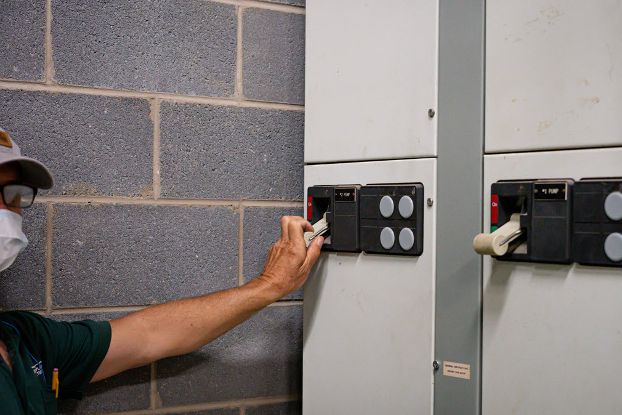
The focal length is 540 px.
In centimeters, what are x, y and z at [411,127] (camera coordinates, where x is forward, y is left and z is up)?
(120, -22, 18)

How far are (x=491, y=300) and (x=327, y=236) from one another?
46 centimetres

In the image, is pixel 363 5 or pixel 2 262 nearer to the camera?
pixel 2 262

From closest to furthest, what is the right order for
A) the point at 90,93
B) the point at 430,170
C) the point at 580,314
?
the point at 580,314
the point at 430,170
the point at 90,93

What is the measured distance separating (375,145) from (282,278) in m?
0.40

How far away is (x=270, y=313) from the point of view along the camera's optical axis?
1570 mm

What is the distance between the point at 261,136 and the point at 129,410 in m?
0.83

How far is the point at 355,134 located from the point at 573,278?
1.92 feet

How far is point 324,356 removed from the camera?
53.4 inches

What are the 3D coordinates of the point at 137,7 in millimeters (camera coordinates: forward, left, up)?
(1445, 461, 532)

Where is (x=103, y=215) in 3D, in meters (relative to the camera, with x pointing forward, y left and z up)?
(1.41, 0.54, -0.02)

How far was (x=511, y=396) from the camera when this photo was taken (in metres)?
1.03

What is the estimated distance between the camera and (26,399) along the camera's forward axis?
1.09m

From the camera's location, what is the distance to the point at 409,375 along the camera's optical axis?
118cm

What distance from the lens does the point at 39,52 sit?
1.36 metres

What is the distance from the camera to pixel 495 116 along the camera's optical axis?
42.0 inches

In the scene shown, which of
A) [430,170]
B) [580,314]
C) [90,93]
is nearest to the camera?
[580,314]

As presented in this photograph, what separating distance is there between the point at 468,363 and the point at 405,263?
0.25 m

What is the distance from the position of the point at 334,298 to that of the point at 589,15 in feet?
2.66

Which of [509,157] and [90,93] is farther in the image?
[90,93]

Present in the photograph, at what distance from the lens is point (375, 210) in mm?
1253

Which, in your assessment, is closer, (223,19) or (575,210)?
(575,210)

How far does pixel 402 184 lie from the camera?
3.96ft
